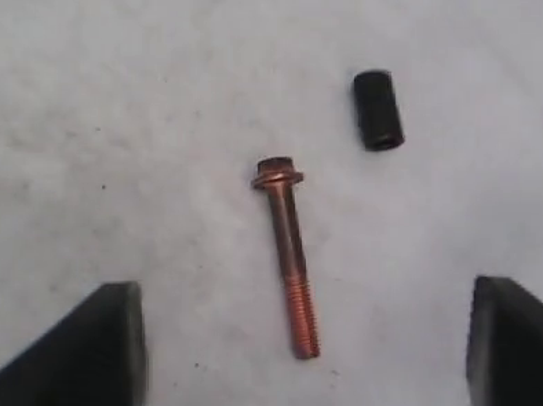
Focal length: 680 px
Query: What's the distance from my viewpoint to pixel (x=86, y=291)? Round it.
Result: 0.24m
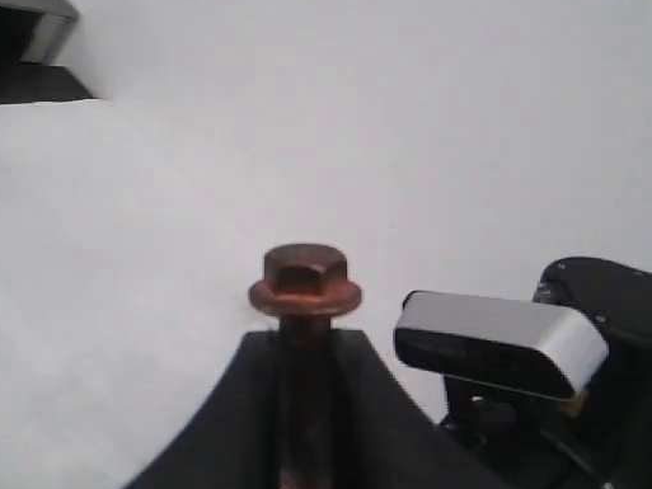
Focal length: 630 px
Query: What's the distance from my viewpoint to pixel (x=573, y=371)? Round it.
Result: 0.22m
